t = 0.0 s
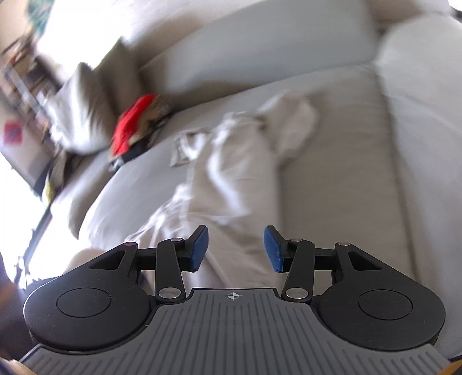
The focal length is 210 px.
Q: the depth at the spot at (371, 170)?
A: 24.4 cm
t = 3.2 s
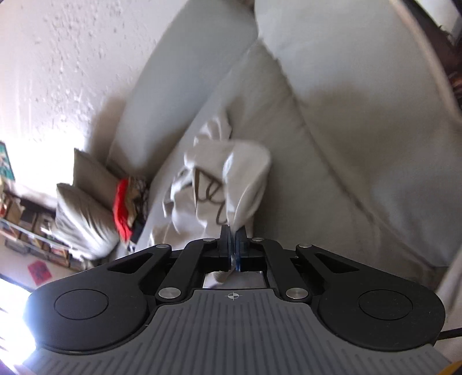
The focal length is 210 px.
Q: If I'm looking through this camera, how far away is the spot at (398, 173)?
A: 12.7 cm
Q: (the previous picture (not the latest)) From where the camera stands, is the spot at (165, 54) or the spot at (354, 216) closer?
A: the spot at (354, 216)
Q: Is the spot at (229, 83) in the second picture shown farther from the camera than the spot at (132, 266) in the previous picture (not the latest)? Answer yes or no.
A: yes
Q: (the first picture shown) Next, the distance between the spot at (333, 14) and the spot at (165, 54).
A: 62.9 cm
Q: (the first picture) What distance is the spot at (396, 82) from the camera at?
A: 28.4 cm
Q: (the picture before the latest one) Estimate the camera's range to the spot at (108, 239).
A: 39.4 cm
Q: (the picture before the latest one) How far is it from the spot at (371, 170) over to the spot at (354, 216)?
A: 7.4 cm
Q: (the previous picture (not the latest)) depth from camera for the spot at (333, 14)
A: 37.5 cm
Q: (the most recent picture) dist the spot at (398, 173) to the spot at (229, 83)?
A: 45.7 cm
